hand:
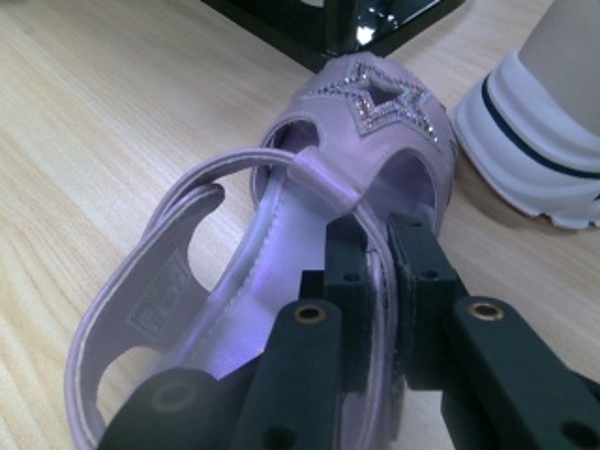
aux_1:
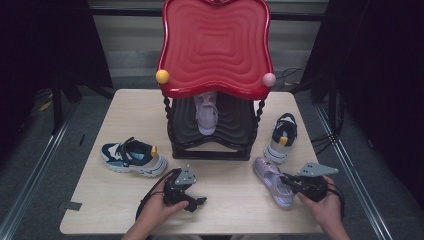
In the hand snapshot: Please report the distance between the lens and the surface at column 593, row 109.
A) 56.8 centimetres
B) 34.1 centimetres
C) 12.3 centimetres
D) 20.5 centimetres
C) 12.3 centimetres

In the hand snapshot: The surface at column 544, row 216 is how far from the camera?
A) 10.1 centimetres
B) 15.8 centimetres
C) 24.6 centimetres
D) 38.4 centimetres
B) 15.8 centimetres

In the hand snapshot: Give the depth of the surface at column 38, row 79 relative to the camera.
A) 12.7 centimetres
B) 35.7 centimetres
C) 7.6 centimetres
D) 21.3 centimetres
D) 21.3 centimetres

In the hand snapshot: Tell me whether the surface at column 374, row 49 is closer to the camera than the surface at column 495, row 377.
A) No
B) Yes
A) No

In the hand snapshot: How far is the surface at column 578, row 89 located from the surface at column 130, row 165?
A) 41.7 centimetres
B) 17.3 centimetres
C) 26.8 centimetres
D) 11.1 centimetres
B) 17.3 centimetres

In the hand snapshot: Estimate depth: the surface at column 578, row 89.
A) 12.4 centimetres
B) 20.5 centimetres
A) 12.4 centimetres

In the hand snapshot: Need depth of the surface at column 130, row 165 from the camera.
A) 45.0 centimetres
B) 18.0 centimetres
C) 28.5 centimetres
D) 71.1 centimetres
B) 18.0 centimetres

